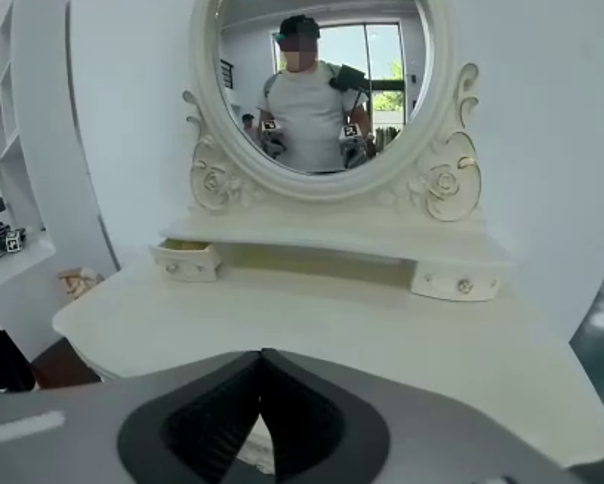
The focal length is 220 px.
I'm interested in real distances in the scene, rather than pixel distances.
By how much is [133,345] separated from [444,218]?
2.026 feet

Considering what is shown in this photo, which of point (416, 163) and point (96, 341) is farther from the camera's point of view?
point (416, 163)

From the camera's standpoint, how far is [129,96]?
20.01 inches

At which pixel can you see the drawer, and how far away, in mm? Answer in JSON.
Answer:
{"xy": [187, 261], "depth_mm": 415}

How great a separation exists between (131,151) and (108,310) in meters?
0.56

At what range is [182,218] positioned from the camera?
54.1cm

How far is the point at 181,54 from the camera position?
1.383 feet

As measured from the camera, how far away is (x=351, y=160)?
1.518ft

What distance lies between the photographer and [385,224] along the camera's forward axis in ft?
1.52

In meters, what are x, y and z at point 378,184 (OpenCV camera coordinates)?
(0.150, -0.112, 0.431)

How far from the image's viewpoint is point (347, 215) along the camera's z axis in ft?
1.57

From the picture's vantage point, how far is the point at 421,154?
0.40 meters

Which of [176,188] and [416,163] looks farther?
[176,188]

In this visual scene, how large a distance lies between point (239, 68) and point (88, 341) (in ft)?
2.14

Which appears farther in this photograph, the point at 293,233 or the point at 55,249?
the point at 55,249

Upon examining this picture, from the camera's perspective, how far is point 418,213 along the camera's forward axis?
446 mm

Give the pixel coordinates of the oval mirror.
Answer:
(311, 52)

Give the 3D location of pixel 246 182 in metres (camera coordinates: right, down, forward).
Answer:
(-0.128, -0.140, 0.504)

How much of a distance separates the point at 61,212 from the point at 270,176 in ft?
3.00
